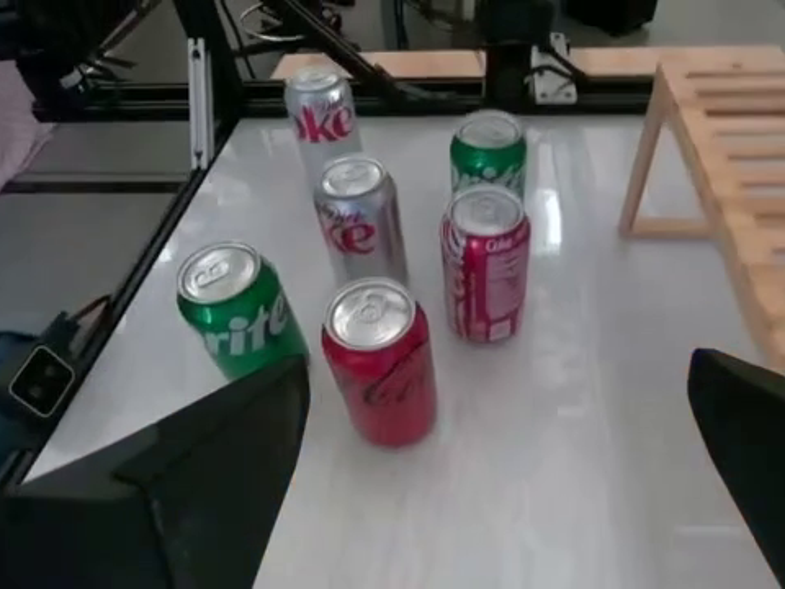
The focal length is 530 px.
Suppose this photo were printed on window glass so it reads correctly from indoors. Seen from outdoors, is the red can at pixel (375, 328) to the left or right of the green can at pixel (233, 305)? left
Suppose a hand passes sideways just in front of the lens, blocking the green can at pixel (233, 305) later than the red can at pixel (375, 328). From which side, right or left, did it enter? right
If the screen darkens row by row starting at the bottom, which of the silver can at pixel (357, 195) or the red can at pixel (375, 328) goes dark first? the red can
